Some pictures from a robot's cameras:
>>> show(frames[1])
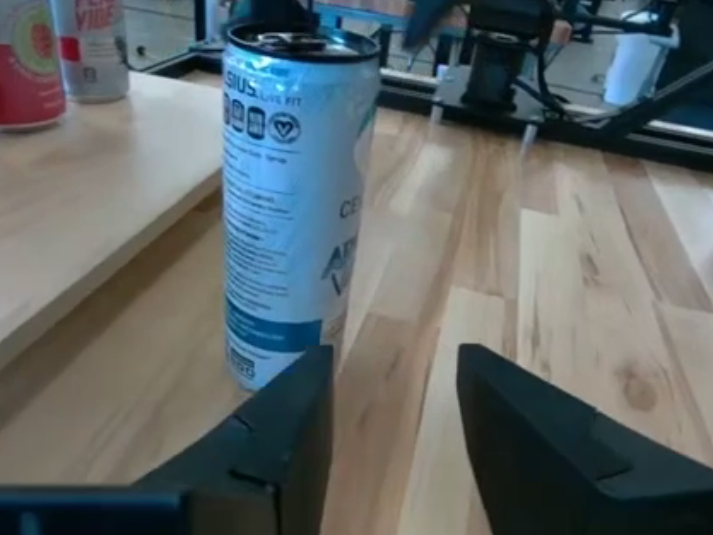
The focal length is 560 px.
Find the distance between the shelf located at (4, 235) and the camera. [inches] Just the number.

10.5

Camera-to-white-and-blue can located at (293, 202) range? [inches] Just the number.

7.9

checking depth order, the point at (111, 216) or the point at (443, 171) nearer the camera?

point at (111, 216)

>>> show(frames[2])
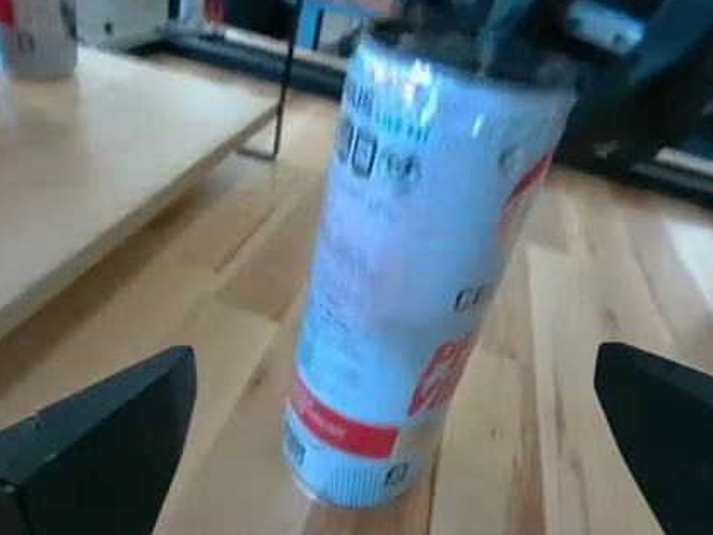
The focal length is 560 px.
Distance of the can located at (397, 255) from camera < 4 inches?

no

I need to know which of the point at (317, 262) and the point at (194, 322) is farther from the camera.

point at (194, 322)

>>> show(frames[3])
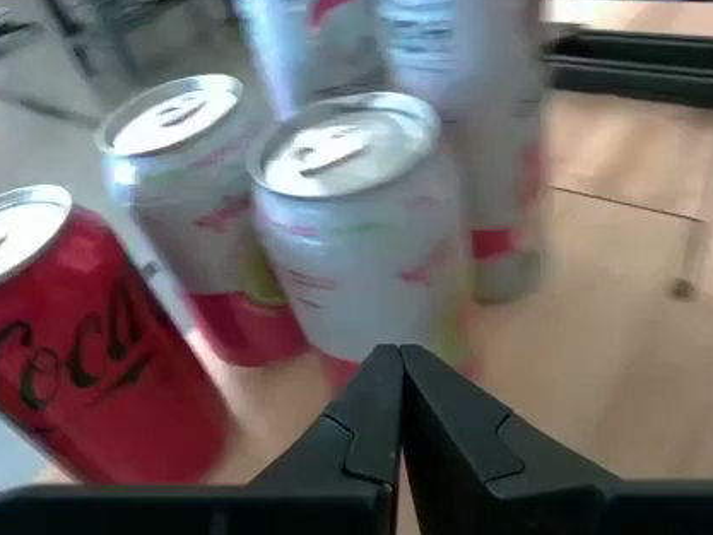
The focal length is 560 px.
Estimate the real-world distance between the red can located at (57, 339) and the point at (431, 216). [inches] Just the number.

4.4

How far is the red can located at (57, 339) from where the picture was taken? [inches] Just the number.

6.2

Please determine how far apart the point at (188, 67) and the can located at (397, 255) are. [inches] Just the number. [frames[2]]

21.4

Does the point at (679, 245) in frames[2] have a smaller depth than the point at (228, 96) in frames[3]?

no

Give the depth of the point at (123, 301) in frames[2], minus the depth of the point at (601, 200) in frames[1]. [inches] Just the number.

-9.5

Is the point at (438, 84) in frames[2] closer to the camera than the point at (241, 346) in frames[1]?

yes

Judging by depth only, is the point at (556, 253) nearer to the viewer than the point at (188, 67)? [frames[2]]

yes

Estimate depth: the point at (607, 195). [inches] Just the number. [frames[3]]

14.6

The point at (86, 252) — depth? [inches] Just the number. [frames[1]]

10.4

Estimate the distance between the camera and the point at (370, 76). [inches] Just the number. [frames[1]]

7.6

